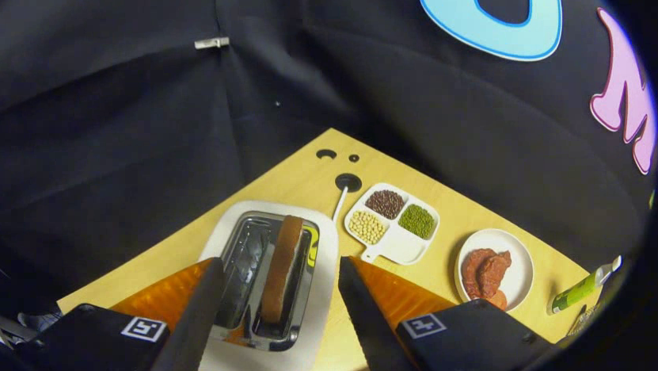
> Of the white divided dish at pixel column 393, row 223 and the wooden table at pixel column 293, row 180, which has the smaller depth?
A. the white divided dish B. the wooden table
A
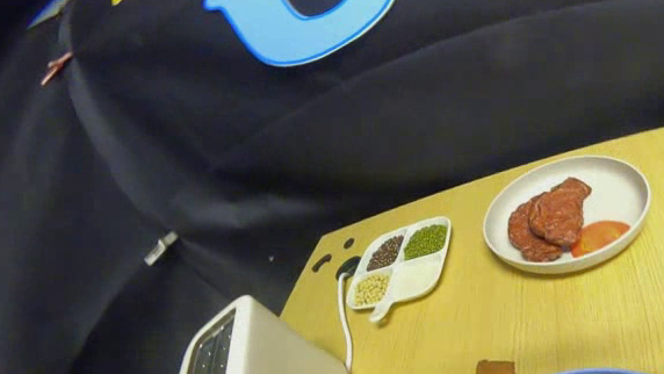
> Of the point at column 203, row 224 and the point at column 629, row 220, which has the smaller depth?
A. the point at column 629, row 220 B. the point at column 203, row 224
A
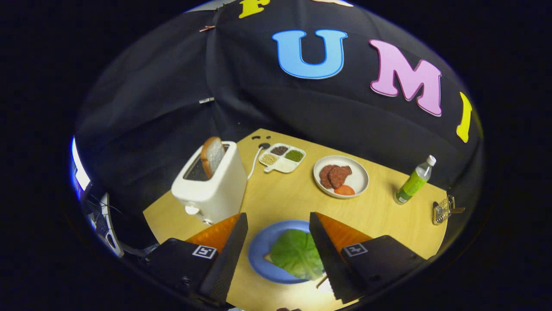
> Of the divided white tray at pixel column 282, row 158 and the tomato slice at pixel column 344, row 190, which has the smaller depth?
A. the tomato slice B. the divided white tray
A
